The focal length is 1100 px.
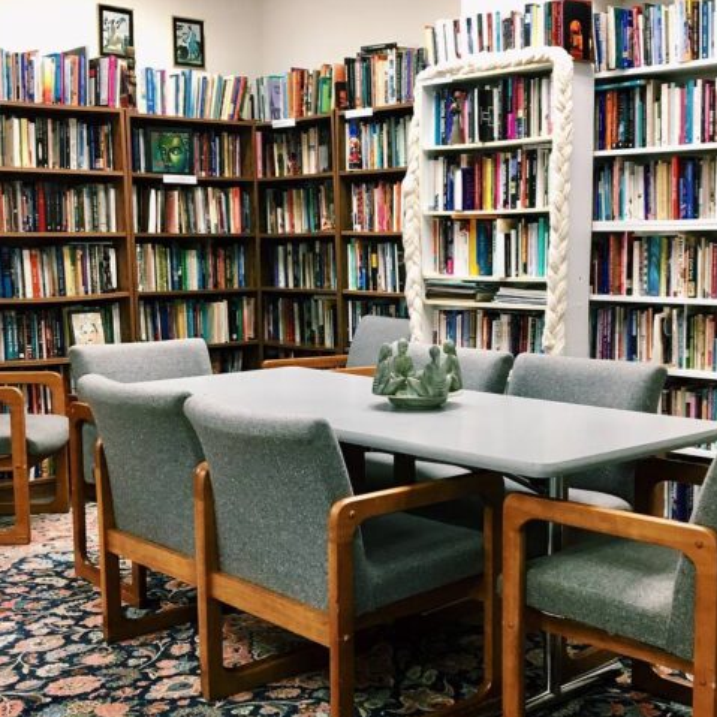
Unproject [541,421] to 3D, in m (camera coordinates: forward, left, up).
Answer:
(2.92, -0.49, -0.17)

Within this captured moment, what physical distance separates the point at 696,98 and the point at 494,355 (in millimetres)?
1427

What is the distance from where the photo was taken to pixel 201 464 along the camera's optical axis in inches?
110

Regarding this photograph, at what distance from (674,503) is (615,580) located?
2.28 meters

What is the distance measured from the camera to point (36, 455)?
181 inches

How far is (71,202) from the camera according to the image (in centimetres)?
564

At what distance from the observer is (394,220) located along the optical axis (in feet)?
18.5

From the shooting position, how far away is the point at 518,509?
8.00ft

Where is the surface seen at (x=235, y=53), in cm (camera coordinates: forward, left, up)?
(681, 74, 185)

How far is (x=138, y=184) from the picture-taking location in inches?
237

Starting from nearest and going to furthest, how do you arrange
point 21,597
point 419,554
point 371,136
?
point 419,554 < point 21,597 < point 371,136

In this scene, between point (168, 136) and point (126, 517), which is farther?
point (168, 136)

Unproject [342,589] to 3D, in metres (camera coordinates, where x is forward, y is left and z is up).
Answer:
(2.41, 0.04, -0.51)

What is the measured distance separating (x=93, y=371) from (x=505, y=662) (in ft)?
7.67

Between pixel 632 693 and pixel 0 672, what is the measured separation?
1.77 m

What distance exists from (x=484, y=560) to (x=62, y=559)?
214 centimetres

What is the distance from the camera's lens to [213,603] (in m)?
2.83

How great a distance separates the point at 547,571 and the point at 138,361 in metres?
2.40

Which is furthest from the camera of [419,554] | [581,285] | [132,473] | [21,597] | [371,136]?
[371,136]

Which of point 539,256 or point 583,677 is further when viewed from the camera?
point 539,256

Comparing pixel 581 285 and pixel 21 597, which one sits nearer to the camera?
pixel 21 597

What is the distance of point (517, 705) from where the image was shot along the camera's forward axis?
2.54 metres

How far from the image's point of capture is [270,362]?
4.93m
